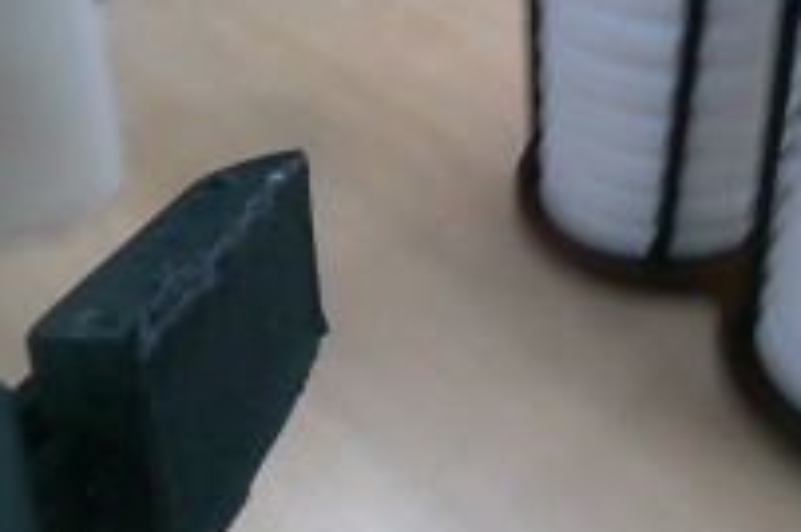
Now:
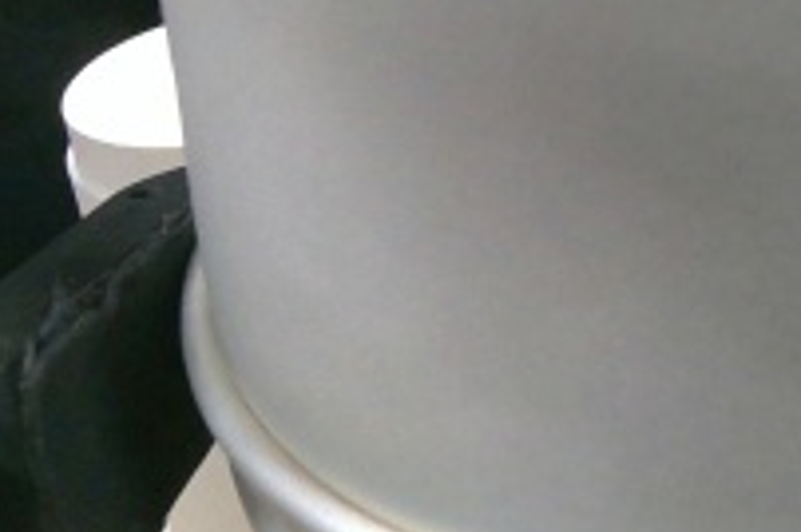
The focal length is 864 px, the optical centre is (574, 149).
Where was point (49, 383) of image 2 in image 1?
on the gripper
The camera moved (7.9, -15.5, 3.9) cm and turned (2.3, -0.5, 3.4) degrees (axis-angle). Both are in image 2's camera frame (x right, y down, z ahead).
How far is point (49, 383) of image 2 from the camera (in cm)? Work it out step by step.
Same point in image 1: it moves with the camera, so can't triangulate
Depth ~ 6.1 cm
